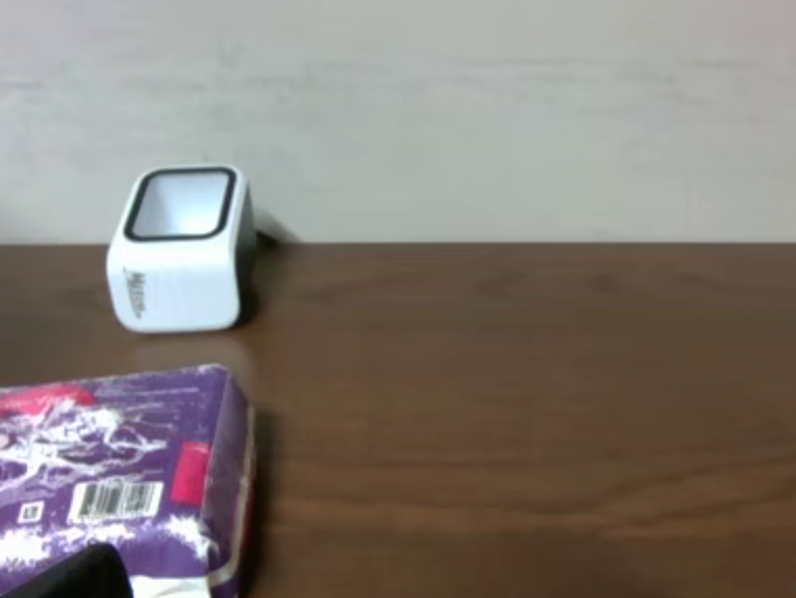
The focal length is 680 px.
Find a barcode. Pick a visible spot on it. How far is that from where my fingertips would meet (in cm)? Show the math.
Where the fingertips would meet: pixel (453, 595), depth ≈ 9.5 cm
Barcode: pixel (111, 499), depth ≈ 25.7 cm
Ahead = object depth - fingertip depth = 25.7 - 9.5 = 16.2 cm
Right of the fingertips ≈ -13.1 cm
Down from the fingertips ≈ 2.3 cm
Straight-line distance = √(ahead² + right² + down²) = √(16.2² + (-13.1)² + 2.3²) = 21.0 cm
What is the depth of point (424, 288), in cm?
53.5
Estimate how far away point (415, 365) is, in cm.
43.9
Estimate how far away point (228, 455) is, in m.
0.295
